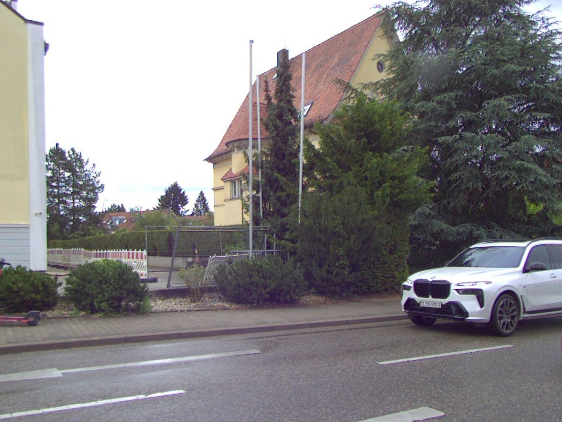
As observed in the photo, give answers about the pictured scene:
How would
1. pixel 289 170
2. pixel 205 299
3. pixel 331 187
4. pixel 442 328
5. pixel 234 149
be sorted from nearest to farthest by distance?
pixel 442 328
pixel 205 299
pixel 331 187
pixel 289 170
pixel 234 149

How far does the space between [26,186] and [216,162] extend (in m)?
21.7

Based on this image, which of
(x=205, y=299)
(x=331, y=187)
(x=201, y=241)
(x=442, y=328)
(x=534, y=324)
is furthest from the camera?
(x=201, y=241)

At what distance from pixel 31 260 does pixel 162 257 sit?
28.5ft

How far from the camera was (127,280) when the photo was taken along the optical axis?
990cm

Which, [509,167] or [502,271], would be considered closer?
[502,271]

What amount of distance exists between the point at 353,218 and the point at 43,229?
14518 millimetres

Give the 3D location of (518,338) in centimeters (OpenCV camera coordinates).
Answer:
(410, 215, 880)

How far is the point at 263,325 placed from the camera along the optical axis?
9.37 metres

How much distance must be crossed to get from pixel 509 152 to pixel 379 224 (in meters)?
8.55

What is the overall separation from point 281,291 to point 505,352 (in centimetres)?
580

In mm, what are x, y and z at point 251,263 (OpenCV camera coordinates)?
(-777, 1299, 12090)

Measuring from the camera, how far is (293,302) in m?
12.5

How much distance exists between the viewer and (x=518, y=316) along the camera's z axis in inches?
380

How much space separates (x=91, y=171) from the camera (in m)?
61.4

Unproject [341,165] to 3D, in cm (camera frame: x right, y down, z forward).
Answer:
(183, -133, 1527)

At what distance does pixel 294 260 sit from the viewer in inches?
565

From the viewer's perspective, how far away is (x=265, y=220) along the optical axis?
16047mm

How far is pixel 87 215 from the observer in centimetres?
6372

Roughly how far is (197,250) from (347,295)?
1187cm

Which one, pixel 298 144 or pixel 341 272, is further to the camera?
pixel 298 144

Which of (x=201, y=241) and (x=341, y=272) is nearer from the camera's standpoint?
(x=341, y=272)

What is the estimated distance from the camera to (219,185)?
40.1m
